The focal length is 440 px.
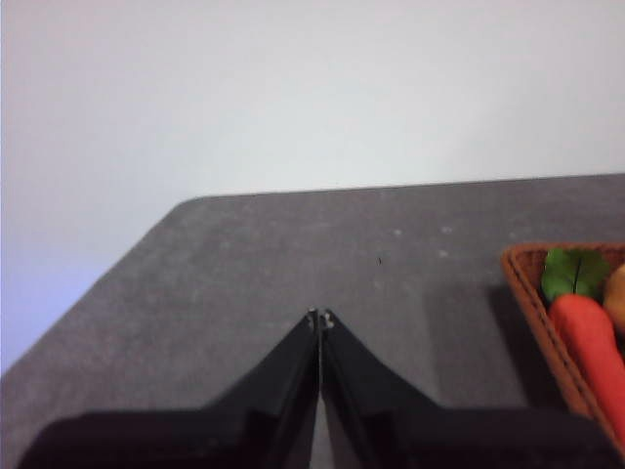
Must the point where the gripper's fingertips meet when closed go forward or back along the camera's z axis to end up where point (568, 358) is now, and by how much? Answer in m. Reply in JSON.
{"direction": "forward", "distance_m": 0.145}

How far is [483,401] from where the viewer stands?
12.77 inches

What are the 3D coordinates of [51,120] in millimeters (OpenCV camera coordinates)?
(-453, -193, 752)

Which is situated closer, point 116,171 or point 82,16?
point 82,16

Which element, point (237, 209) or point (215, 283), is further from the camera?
point (237, 209)

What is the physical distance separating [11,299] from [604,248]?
987 millimetres

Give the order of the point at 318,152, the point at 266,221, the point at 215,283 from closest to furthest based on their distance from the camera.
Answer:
1. the point at 215,283
2. the point at 266,221
3. the point at 318,152

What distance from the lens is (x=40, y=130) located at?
2.489 ft

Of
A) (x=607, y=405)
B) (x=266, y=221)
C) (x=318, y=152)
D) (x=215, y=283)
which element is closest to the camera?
(x=607, y=405)

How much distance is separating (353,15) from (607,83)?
0.40m

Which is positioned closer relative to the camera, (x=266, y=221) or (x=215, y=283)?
(x=215, y=283)

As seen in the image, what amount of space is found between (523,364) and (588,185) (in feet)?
1.56

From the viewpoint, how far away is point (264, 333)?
418mm

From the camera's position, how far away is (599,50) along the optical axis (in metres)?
0.66

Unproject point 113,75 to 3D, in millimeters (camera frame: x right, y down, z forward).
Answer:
(-334, -259, 723)

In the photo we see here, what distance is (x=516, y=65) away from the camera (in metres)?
0.68

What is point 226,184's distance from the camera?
0.78 meters

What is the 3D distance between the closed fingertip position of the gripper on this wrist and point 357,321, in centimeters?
29.9

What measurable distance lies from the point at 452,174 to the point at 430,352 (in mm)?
450

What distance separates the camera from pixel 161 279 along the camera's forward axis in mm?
529

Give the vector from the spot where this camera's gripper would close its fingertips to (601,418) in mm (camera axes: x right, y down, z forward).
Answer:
(153, 73, 109)

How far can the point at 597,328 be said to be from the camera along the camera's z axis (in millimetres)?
325

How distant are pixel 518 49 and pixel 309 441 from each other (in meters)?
0.71

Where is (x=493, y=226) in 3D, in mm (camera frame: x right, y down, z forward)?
(233, -12, 595)

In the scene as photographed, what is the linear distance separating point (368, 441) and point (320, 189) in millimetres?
719

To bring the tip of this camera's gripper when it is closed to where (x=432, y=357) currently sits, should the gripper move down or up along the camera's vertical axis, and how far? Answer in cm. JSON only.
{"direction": "down", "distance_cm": 7.5}

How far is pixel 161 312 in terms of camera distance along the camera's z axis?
46.5 centimetres
